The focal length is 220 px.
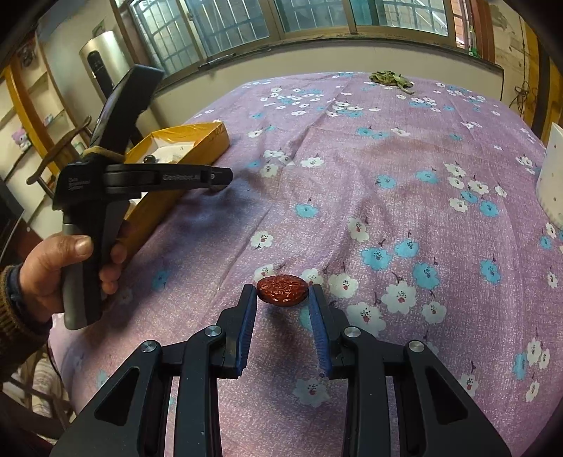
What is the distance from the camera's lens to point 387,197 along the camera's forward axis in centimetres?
17.4

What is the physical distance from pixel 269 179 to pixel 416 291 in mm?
166

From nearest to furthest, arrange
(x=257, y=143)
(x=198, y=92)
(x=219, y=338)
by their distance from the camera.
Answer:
1. (x=219, y=338)
2. (x=257, y=143)
3. (x=198, y=92)

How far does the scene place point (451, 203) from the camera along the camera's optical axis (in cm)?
15.2

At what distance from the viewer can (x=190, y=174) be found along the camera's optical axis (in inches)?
5.53

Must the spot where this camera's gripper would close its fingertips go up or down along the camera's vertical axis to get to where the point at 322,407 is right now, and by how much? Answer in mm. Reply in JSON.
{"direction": "down", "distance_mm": 63}

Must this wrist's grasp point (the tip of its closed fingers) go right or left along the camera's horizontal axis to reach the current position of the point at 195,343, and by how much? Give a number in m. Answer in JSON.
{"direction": "left", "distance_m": 0.033}

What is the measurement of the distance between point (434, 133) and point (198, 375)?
344 mm

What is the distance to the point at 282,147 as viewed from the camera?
0.800 feet

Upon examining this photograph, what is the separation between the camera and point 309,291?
12.0cm

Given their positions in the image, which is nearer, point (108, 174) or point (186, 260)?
point (108, 174)

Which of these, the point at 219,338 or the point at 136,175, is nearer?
the point at 219,338

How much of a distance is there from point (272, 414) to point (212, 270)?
0.12 meters

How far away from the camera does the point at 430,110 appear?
26.6 cm

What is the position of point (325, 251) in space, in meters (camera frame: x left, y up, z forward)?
(-0.034, -0.013, 0.157)

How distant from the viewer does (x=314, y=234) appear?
17.0 centimetres

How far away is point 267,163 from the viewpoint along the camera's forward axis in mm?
222

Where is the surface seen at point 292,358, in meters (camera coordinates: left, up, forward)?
(-0.008, -0.075, 0.117)

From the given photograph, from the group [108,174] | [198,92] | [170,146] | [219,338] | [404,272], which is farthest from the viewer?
[198,92]

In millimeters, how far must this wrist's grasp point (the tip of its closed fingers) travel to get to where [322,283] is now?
31

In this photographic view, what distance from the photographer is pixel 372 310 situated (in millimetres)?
122

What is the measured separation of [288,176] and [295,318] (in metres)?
0.14

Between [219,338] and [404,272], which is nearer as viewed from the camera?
[219,338]

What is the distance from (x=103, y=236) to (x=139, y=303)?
3.15 inches

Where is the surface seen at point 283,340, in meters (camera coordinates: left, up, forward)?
(-0.002, -0.067, 0.125)

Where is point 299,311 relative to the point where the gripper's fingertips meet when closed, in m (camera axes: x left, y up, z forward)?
(-0.012, -0.014, 0.006)

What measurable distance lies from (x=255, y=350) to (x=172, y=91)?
2.02 m
